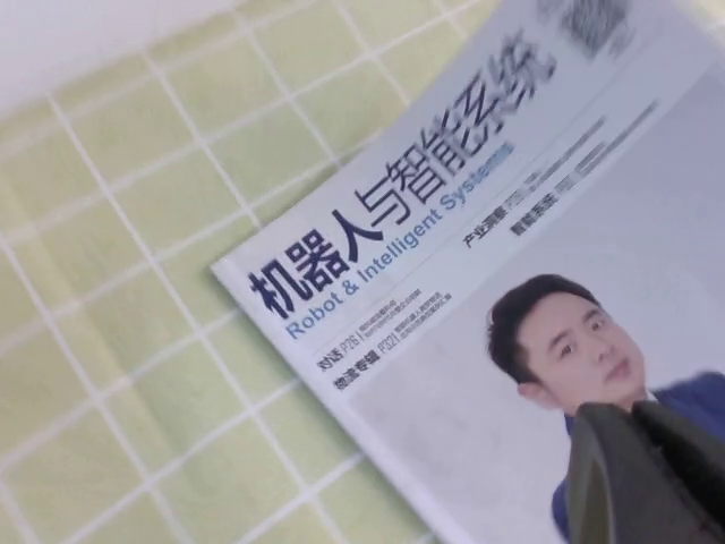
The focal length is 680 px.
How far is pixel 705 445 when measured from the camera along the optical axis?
0.307 feet

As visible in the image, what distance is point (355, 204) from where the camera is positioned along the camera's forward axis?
33.0 cm

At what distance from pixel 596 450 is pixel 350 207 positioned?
241mm

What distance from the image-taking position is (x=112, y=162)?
328 millimetres

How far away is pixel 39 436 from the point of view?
0.279 meters

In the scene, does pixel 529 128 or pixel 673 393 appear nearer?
pixel 673 393

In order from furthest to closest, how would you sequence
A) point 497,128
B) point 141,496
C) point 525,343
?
point 497,128 > point 525,343 > point 141,496

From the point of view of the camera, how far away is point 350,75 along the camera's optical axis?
36.2 cm

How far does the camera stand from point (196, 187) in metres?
0.328

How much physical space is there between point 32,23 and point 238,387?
0.180 metres

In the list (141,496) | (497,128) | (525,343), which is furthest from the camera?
(497,128)

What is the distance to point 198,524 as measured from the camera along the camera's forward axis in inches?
10.68

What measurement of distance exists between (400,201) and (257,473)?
0.470 ft

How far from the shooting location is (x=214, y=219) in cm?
32.2

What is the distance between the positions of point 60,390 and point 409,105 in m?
0.216

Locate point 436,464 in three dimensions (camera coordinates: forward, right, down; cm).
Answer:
(28.4, 3.3, 7.6)

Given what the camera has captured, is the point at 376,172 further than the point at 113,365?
Yes

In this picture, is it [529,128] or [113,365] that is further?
[529,128]

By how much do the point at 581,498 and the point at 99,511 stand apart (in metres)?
0.219

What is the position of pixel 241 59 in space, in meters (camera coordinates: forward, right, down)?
(0.359, -0.061, -0.116)

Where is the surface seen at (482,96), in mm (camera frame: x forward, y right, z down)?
(364, 66, -98)

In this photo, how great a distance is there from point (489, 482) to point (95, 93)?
0.261 meters

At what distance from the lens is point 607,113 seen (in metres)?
0.369
